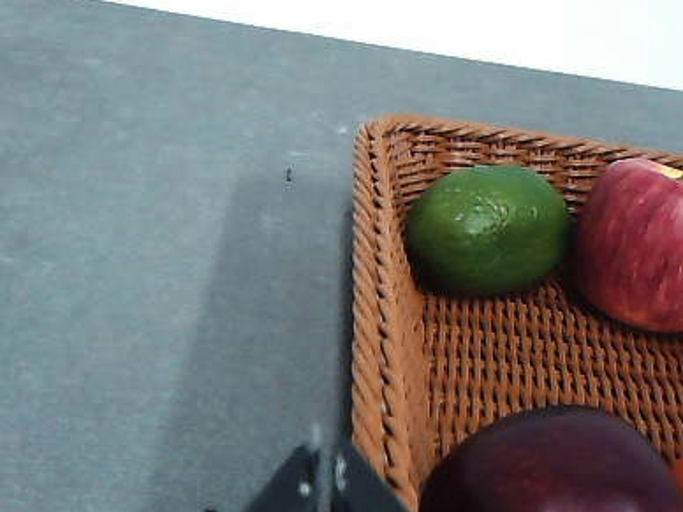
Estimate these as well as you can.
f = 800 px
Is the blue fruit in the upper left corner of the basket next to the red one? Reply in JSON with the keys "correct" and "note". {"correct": false, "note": "The fruit in that corner is green, not blue. It does sit next to the red one."}
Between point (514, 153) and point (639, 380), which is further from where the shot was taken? Point (514, 153).
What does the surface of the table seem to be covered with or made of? It has a matte, slightly mottled grey surface, but the exact material isn't clear.
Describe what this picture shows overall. A brown woven container holding several fruit-like items sits on a grey surface. Inside are a green one, a red one and a dark purple one, with a bit of something orange at the right edge. The tips of a dark gripper show at the bottom of the view.
